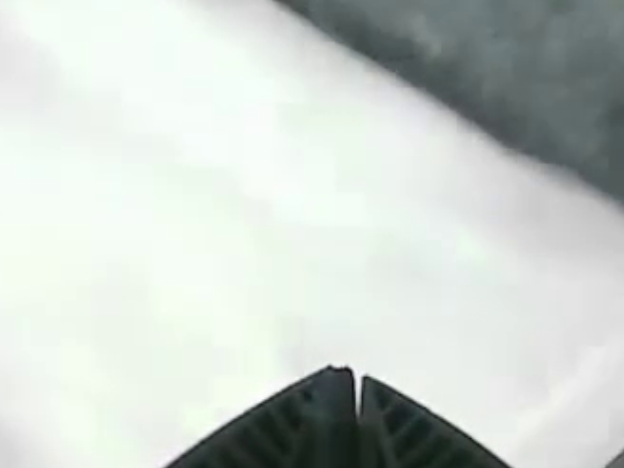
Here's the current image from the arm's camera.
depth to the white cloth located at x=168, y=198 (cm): 18.5
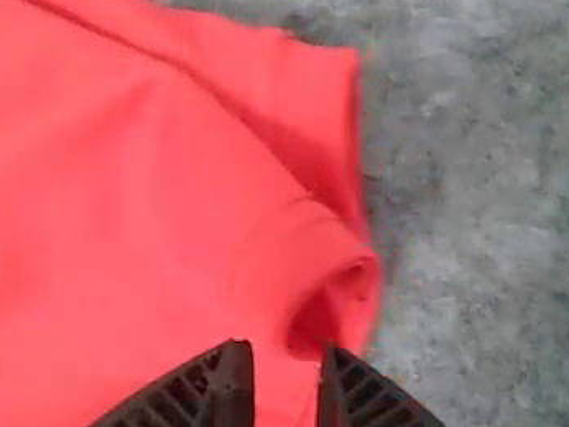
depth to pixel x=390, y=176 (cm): 20.7
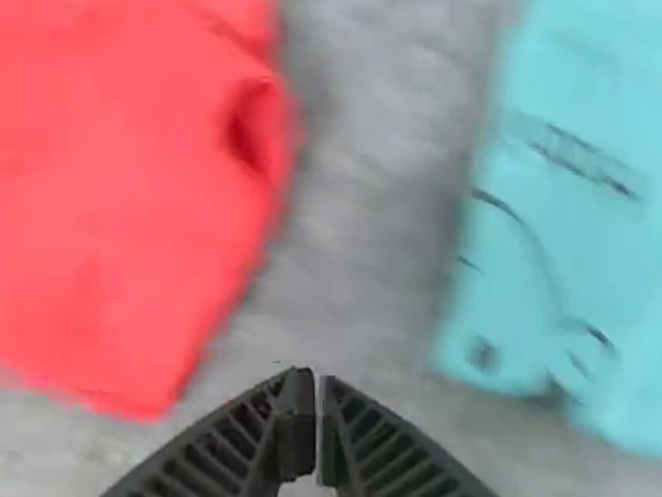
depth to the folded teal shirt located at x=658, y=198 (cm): 25.6
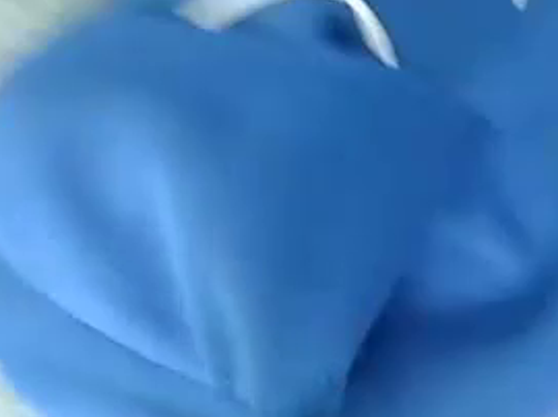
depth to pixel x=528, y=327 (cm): 19.4
